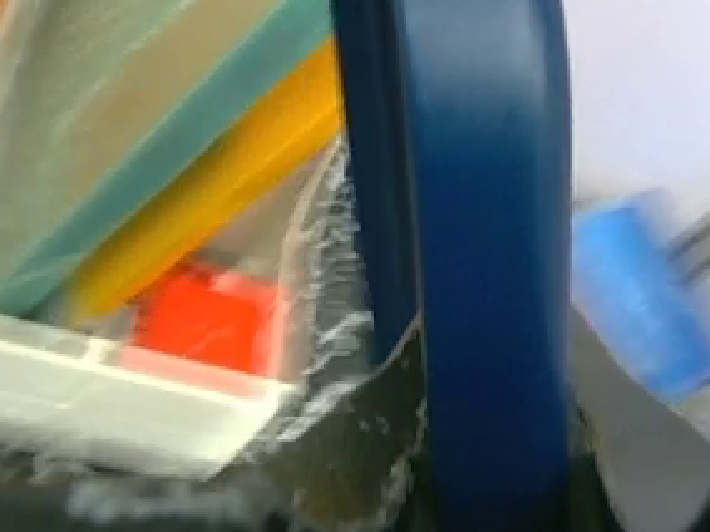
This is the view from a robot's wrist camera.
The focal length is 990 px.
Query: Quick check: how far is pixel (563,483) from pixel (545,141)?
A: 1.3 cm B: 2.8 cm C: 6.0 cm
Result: B: 2.8 cm
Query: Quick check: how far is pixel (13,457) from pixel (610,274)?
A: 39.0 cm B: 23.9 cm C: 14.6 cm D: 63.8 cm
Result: A: 39.0 cm
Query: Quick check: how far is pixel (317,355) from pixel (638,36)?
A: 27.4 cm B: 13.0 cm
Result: A: 27.4 cm
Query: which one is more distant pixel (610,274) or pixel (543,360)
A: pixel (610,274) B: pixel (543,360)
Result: A: pixel (610,274)
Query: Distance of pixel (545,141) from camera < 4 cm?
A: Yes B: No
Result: B: No
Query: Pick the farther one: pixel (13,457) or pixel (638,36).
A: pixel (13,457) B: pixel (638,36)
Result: B: pixel (638,36)
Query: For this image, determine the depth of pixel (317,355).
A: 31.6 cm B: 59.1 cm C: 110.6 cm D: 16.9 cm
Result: B: 59.1 cm
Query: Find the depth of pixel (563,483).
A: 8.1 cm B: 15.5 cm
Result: A: 8.1 cm
